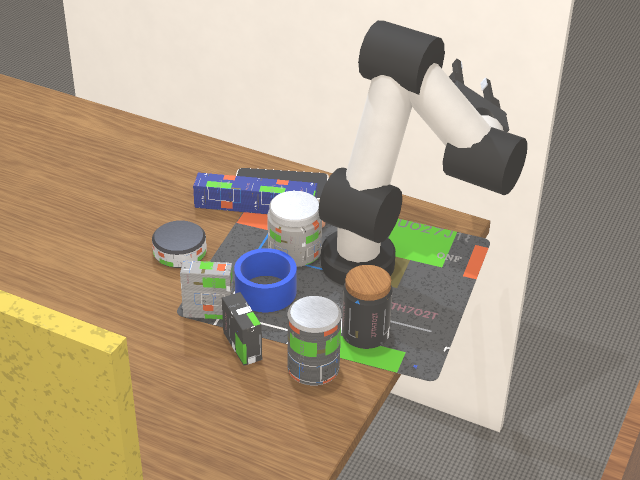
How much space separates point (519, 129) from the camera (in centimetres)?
217.2

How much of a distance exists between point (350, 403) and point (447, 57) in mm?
799

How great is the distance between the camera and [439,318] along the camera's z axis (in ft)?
5.773

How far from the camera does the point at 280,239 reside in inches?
71.39

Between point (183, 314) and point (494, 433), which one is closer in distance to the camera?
point (183, 314)

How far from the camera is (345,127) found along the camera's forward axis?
235.6 cm

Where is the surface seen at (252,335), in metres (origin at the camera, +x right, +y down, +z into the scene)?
(-0.095, 0.134, 1.645)

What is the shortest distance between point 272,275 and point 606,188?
1.824m

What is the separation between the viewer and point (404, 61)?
167.1 cm

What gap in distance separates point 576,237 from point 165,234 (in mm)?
1663

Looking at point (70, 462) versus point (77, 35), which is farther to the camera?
point (77, 35)

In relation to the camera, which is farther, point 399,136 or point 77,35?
point 77,35

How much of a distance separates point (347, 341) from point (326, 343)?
115 millimetres

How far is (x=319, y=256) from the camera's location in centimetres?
186.9

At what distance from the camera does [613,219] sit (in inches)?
129.24

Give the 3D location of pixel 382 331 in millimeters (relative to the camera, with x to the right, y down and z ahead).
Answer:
(90, 132, 1687)

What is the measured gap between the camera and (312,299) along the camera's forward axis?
1623mm
